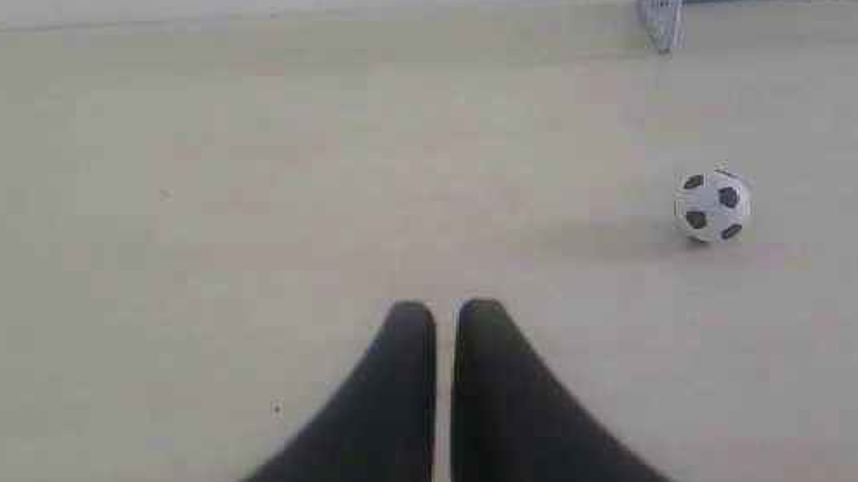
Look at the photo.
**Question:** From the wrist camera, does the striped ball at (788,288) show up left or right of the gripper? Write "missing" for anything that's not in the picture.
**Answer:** missing

**Question:** For the next grasp on the ball at (709,203), shift left or shift right? Write "missing" for anything that's not in the picture.
**Answer:** Right.

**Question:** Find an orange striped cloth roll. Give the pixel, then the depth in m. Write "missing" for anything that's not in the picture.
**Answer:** missing

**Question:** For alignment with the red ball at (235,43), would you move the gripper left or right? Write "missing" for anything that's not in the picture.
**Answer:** missing

